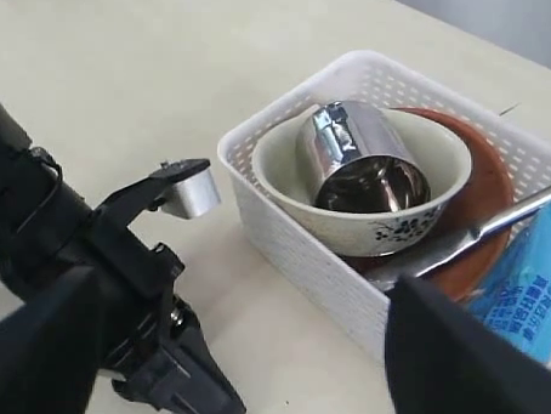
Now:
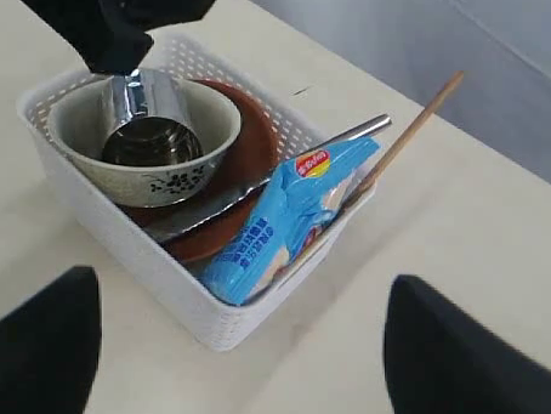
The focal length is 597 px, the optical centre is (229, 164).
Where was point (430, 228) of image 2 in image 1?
out of view
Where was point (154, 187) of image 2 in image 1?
[380, 235]
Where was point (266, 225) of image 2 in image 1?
[546, 284]
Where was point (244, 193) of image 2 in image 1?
[476, 236]
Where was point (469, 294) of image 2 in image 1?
out of view
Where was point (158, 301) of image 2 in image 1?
[377, 361]
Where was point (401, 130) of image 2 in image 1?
out of view
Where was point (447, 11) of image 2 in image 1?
out of view
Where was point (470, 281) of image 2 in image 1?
out of view
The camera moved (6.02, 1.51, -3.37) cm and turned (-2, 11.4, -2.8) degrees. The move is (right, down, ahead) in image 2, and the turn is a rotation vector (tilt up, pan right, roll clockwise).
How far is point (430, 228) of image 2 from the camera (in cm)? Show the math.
Same point in image 1: out of view, so can't triangulate
Depth by eye ≈ 48.7 cm
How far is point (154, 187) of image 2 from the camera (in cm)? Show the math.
Same point in image 1: (380, 235)
Lens distortion: small
With the camera's turn undone = (380, 235) rotated by (2, -11.4, 2.8) degrees = (255, 216)
Parallax in x = 255 − 154 = 101 px
Pixels from centre = 255 − 229 = 26 px
Depth = (focal length × move right − pixels from centre × move ahead) ÷ parallax = (597 × 6.02 − 26 × (-3.37)) ÷ 101 = (3593.94 − (-87.62)) ÷ 101 = 3681.56 ÷ 101 = 36.5 cm
